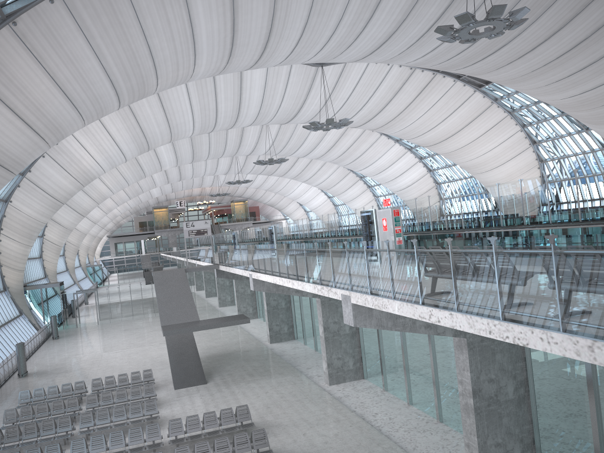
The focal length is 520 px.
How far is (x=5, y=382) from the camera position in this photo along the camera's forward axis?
92.6 feet

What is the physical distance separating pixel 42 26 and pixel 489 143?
139 feet

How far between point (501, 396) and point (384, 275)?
17.0 ft

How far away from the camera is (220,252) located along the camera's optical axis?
91.7 ft

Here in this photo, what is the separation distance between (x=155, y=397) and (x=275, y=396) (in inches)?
214

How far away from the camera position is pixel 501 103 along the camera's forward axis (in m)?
47.6

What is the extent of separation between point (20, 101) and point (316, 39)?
50.0 ft

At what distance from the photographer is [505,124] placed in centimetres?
4940

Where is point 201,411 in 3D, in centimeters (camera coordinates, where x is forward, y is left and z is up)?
(1971, 379, -697)

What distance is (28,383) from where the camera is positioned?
2699cm

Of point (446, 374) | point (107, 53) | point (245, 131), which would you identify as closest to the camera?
point (446, 374)

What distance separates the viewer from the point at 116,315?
46.8 m

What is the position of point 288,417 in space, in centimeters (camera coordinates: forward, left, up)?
(1806, 48, -661)

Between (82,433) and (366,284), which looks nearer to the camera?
(366,284)

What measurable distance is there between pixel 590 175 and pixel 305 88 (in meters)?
33.5

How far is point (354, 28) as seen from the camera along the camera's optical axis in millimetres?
28524

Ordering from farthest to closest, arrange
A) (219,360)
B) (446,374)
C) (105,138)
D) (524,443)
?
(105,138)
(219,360)
(446,374)
(524,443)

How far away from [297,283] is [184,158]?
164 ft

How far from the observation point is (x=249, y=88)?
41740mm

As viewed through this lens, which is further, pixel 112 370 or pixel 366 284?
pixel 112 370

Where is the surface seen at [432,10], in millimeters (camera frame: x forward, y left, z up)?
(28239, -7053, 11671)

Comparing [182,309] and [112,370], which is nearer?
[182,309]

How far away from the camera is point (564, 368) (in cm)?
1142
